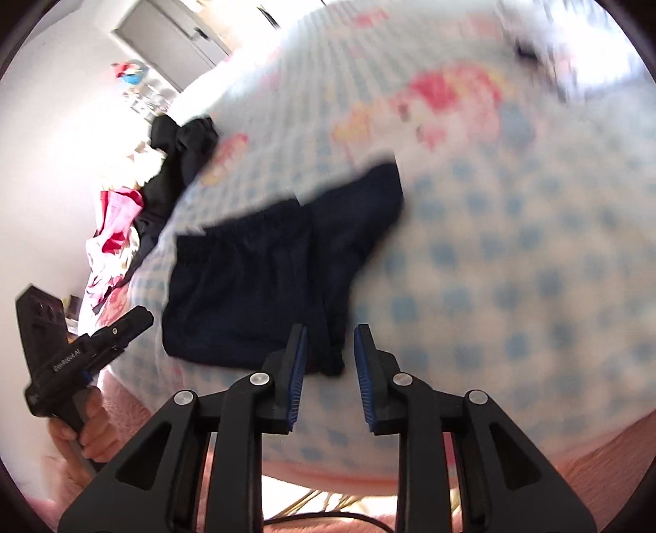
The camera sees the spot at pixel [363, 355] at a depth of 0.093 meters.
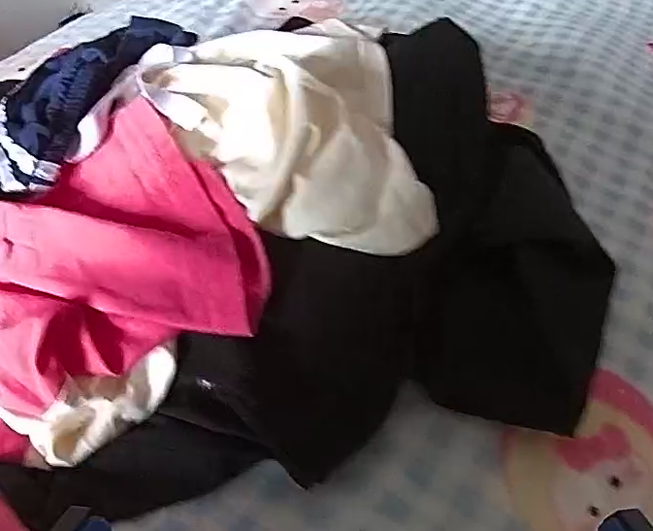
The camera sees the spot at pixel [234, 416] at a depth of 0.311 meters.
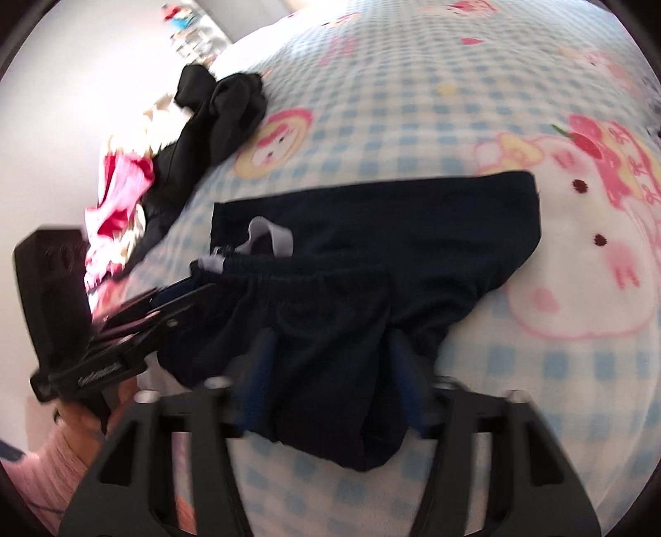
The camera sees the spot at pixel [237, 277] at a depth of 0.147 meters.
